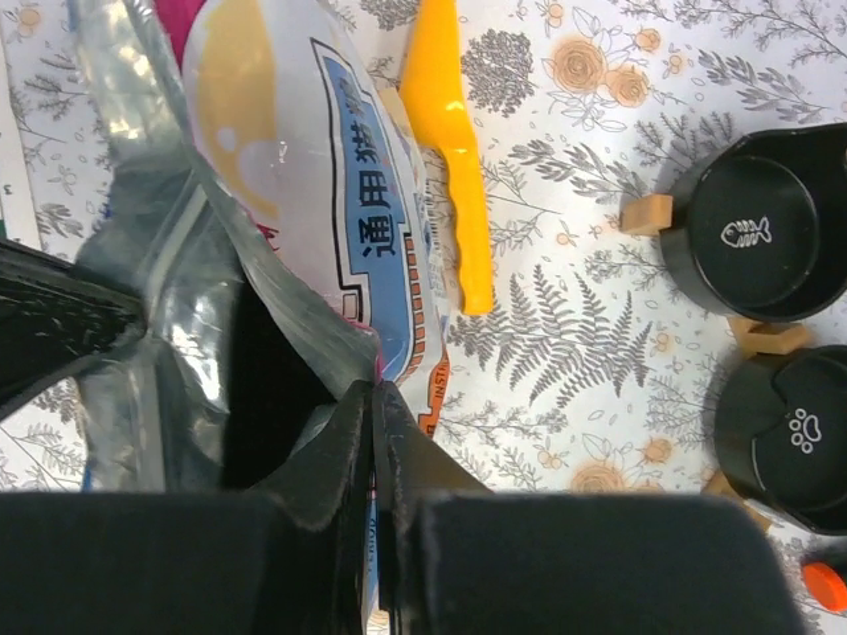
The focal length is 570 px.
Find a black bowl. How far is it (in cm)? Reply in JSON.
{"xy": [766, 199], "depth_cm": 40.2}
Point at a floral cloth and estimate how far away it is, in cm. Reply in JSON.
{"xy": [618, 85], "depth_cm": 42.0}
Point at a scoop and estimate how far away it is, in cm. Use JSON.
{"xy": [432, 95], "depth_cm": 36.9}
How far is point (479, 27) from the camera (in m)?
0.412
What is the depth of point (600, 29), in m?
0.418
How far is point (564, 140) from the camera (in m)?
0.417
